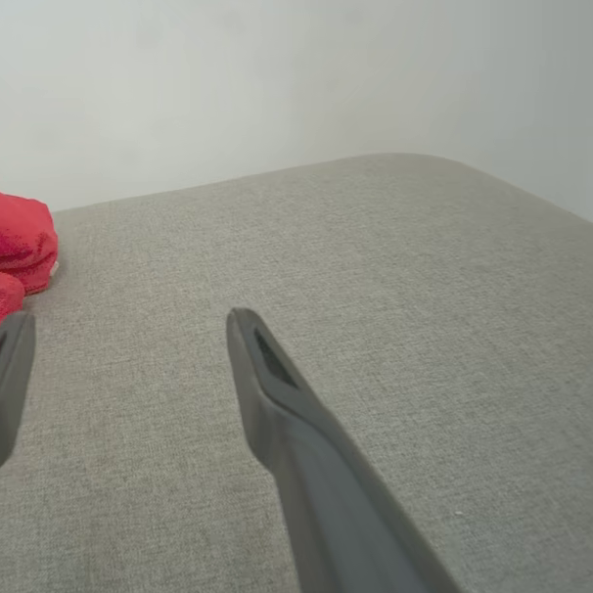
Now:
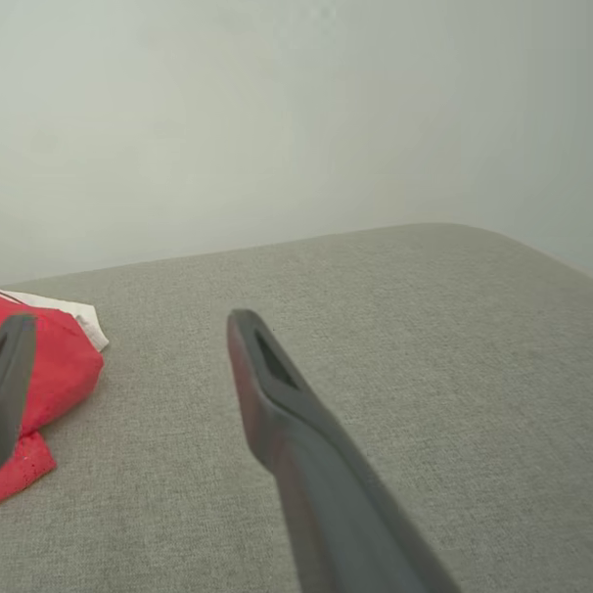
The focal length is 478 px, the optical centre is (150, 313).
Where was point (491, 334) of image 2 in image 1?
[440, 252]
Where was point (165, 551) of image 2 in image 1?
[108, 474]
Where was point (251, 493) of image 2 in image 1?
[196, 414]
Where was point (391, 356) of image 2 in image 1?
[340, 277]
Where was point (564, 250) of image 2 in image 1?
[518, 181]
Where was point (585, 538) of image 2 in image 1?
[525, 437]
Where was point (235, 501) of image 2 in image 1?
[179, 422]
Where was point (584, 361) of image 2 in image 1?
[530, 273]
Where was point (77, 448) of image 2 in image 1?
hidden
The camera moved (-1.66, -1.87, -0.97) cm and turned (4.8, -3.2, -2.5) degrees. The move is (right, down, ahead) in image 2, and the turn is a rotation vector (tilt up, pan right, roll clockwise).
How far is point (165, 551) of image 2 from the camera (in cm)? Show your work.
In image 1: (108, 474)
Lens distortion: small
With the camera's turn undone = (108, 474) rotated by (-4.8, 3.2, 2.5) degrees = (126, 518)
Shift in x = 126 - 165 = -39 px
Pixels from centre = 126 - 150 = -24 px
Depth = (focal length × move right - pixels from centre × move ahead) / shift = (478 × (-1.66) - (-24) × (-0.97)) / (-39) = (-793.48 - 23.28) / (-39) = -816.76 / (-39) = 20.9 cm
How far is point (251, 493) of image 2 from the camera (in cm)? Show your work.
In image 1: (196, 414)
Lens distortion: small
With the camera's turn undone = (196, 414) rotated by (-4.8, 3.2, 2.5) degrees = (219, 460)
Shift in y = 460 - 493 = -33 px
Pixels from centre = 460 - 313 = 147 px
Depth = (focal length × move down - pixels from centre × move ahead) / shift = (478 × (-1.87) - 147 × (-0.97)) / (-33) = (-893.86 - (-142.59)) / (-33) = -751.27 / (-33) = 22.8 cm
